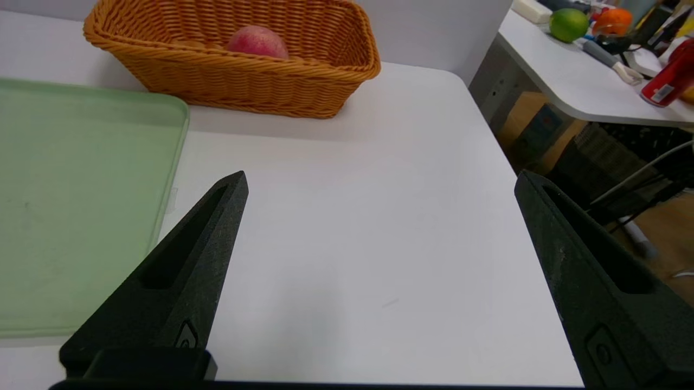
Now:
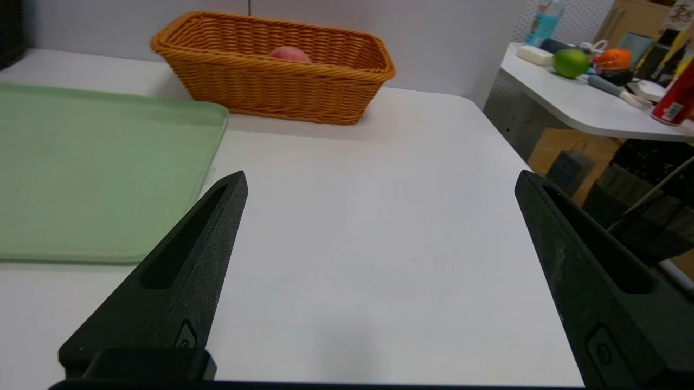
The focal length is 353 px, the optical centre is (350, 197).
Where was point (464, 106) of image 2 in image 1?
[452, 88]
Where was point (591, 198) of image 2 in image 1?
[566, 155]
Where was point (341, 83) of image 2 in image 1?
[319, 82]
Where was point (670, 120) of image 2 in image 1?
[658, 101]
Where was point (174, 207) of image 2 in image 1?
[133, 248]
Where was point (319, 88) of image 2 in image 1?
[293, 84]
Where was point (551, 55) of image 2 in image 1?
[549, 12]
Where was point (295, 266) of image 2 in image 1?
[268, 319]
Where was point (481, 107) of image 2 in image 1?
[469, 83]
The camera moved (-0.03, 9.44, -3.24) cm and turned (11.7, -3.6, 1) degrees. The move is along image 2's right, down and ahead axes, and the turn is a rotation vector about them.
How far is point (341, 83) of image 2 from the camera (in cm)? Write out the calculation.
In image 1: (319, 82)
Lens distortion: small
Corrected for the turn = (319, 82) rotated by (-11.7, 3.6, -1) degrees = (341, 158)
Parallax in y = 158 - 83 = 75 px
Pixels from centre = 158 - 197 = -39 px
Depth = (focal length × move down - pixels from centre × move ahead) / parallax = (353 × 9.44 - (-39) × (-3.24)) / 75 = (3332.32 - 126.36) / 75 = 3205.96 / 75 = 42.7 cm
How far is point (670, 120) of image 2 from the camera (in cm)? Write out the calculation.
In image 1: (658, 101)
Lens distortion: small
Corrected for the turn = (658, 101) rotated by (-11.7, 3.6, -1) degrees = (686, 166)
Parallax in y = 166 - 120 = 46 px
Pixels from centre = 166 - 197 = -31 px
Depth = (focal length × move down - pixels from centre × move ahead) / parallax = (353 × 9.44 - (-31) × (-3.24)) / 46 = (3332.32 - 100.44) / 46 = 3231.88 / 46 = 70.3 cm
